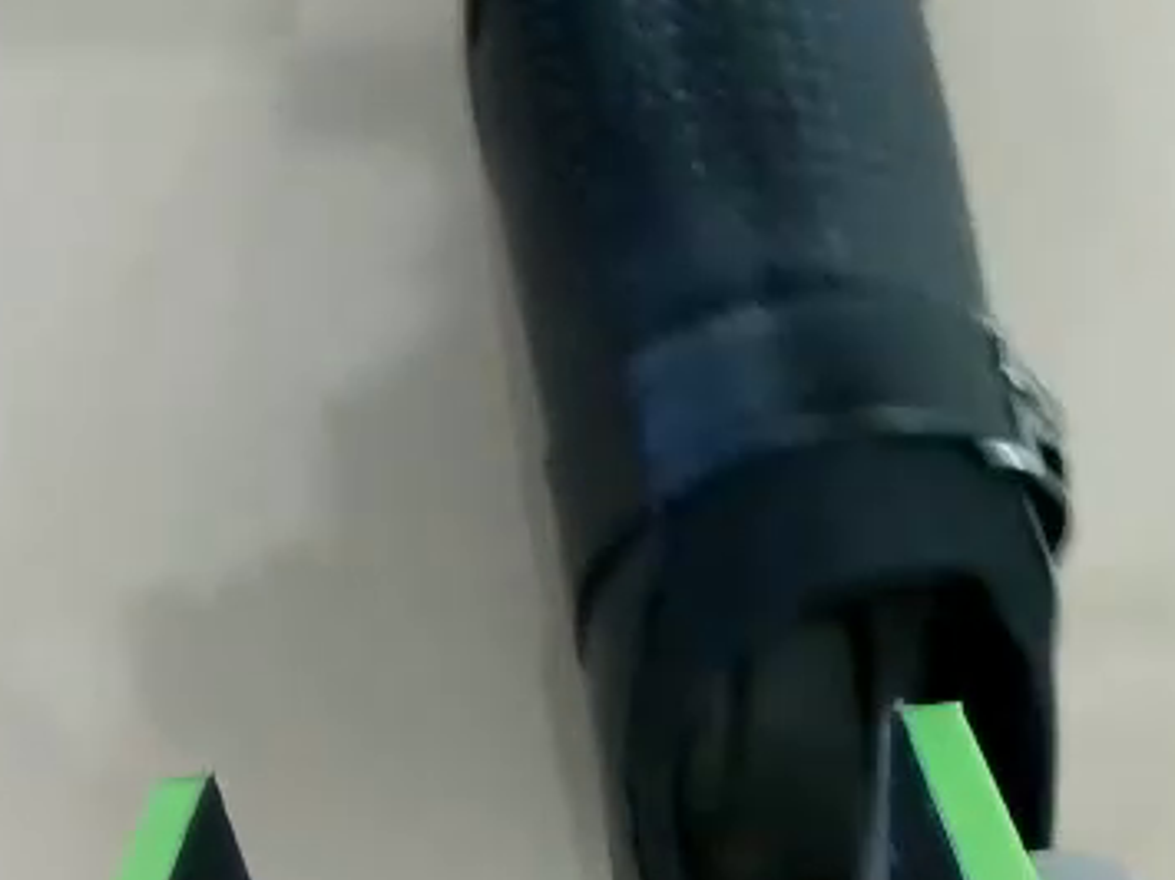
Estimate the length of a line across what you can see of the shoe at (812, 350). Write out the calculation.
Real span ≈ 6.8 cm
Edges: (540, 401), (992, 317)
Span in pixels = √((992 - 540)² + (401 - 317)²) = 460 px
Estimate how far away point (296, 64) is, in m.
0.214
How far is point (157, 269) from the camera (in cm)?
21.7
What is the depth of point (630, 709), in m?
0.153
